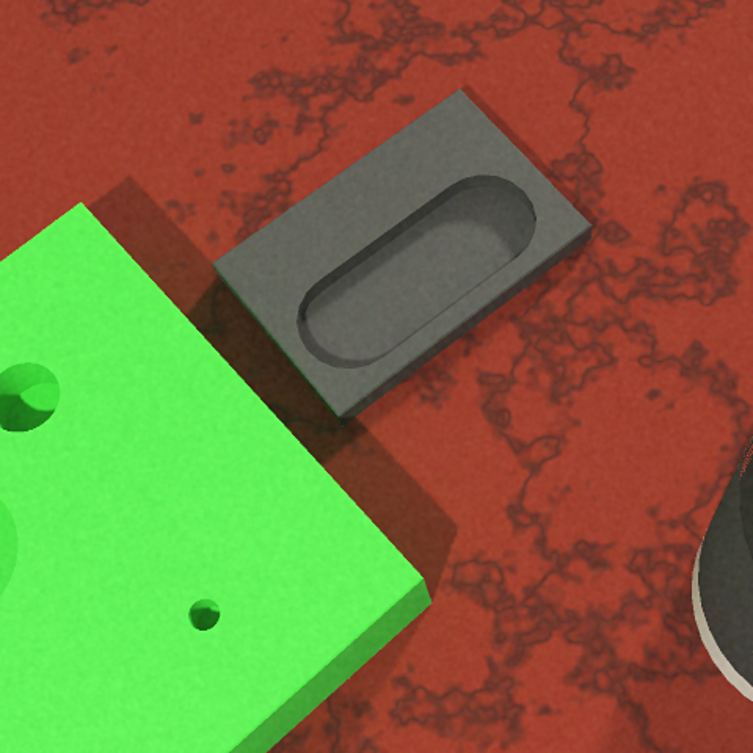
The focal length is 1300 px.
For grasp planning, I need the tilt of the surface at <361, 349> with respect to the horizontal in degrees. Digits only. 0
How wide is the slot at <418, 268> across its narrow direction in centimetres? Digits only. 3
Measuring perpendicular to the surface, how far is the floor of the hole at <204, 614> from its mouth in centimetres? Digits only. 1
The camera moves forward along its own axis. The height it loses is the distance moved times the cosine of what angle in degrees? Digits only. 23
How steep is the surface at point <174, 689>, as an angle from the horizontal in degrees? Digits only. 0
